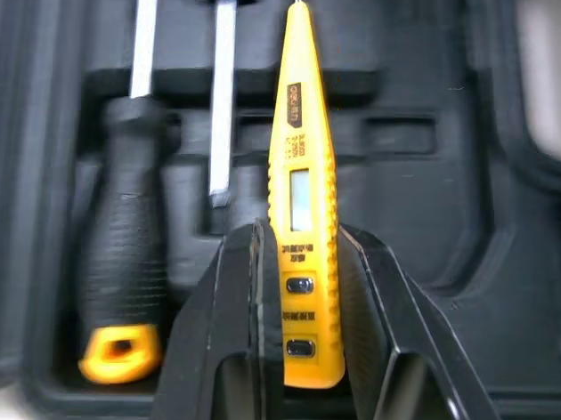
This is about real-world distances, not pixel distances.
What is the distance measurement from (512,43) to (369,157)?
0.061m

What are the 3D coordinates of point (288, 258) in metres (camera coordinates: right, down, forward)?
(0.002, 0.013, 0.092)

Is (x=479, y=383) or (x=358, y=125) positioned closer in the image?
(x=479, y=383)

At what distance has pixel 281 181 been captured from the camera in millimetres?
98

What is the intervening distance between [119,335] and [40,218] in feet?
0.148

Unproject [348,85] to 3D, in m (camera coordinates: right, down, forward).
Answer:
(0.023, -0.041, 0.116)

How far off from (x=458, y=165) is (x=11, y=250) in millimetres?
145

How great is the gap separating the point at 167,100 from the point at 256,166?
1.53 inches

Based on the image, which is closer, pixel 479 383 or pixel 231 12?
pixel 479 383

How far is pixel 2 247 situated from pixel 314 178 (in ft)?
0.330

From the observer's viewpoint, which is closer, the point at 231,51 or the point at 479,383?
the point at 479,383

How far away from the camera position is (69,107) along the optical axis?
116 mm

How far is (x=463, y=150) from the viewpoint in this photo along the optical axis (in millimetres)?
115

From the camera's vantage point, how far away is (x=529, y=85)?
113mm

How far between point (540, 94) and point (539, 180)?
0.094 ft

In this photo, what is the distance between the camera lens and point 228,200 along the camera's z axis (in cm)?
11.0

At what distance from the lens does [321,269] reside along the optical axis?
0.089m

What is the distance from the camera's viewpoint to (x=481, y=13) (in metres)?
0.119

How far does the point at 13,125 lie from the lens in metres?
0.113

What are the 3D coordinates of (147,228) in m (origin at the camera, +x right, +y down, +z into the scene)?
(-0.041, 0.006, 0.109)

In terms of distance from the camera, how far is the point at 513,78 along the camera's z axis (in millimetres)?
114
